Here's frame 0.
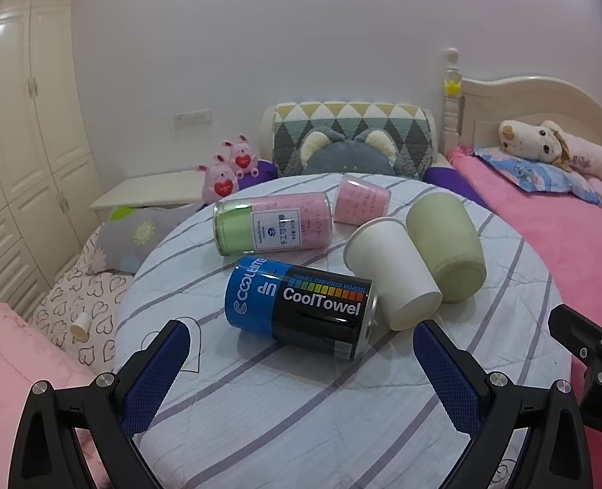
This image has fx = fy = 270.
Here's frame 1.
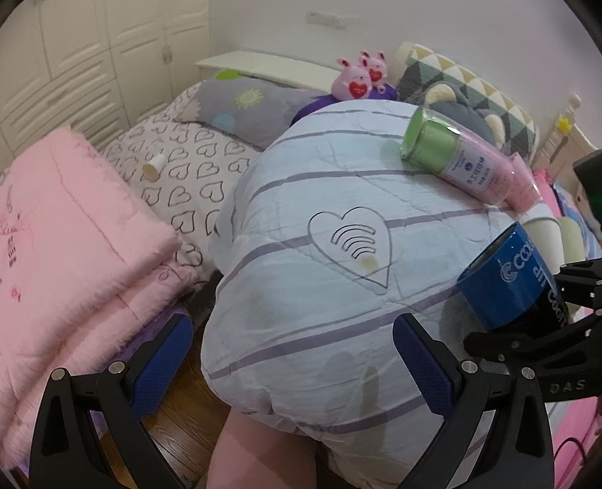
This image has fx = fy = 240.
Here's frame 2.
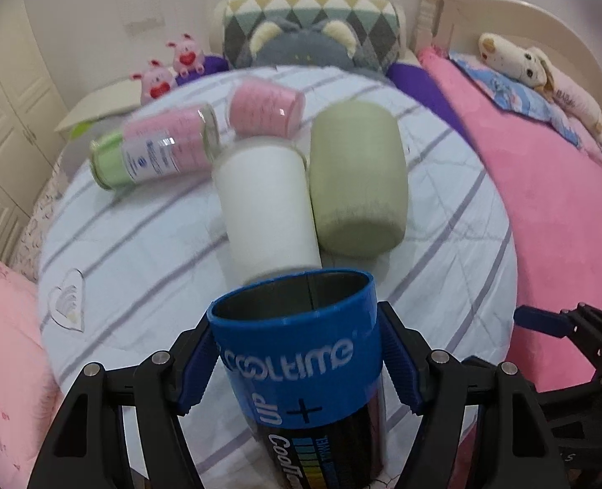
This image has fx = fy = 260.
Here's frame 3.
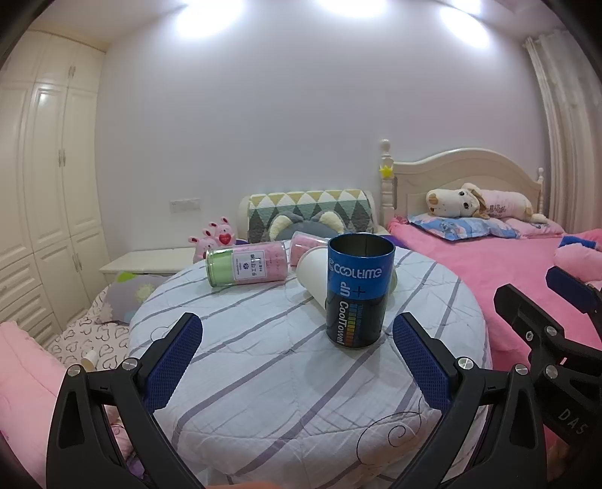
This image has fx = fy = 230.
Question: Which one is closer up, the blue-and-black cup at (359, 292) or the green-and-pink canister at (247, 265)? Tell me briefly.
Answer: Pretty sure it's the blue-and-black cup.

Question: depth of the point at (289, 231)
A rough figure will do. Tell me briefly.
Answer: Roughly 43 inches from the viewpoint.

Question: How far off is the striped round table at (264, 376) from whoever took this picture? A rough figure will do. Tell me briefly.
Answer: Close to 7 inches.

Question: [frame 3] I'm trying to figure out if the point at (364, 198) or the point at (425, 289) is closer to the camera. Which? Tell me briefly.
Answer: The point at (425, 289) is nearer the lens.

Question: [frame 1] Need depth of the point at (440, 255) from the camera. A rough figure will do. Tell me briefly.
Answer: The point at (440, 255) sits about 7 inches away.

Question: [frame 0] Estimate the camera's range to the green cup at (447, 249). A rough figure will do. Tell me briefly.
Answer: Close to 9 inches.

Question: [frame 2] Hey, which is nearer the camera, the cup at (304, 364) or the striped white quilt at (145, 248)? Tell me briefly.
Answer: It looks like the cup is nearer.

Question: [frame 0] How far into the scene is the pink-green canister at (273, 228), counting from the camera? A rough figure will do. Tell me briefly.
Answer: Roughly 12 inches from the viewpoint.

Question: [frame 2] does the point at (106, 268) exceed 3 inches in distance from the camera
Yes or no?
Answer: yes

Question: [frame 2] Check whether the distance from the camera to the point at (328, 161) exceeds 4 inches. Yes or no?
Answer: yes

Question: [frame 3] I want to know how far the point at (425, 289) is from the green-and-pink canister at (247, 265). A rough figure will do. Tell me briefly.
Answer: About 11 inches.

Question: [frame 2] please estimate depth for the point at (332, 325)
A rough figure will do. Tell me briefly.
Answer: 3 inches.

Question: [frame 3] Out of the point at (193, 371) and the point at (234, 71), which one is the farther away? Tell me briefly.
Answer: The point at (234, 71) is more distant.

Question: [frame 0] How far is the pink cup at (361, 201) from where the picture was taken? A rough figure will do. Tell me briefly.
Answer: The camera is 13 inches from the pink cup at (361, 201).

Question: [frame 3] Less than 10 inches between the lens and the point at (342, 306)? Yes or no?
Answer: yes

